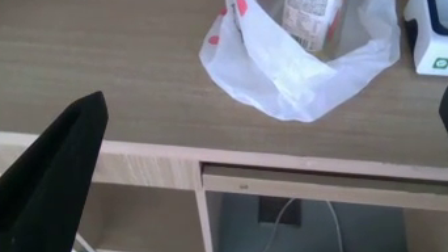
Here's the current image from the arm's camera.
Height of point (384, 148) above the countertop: 0.000 metres.
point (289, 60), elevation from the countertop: 0.083 metres.
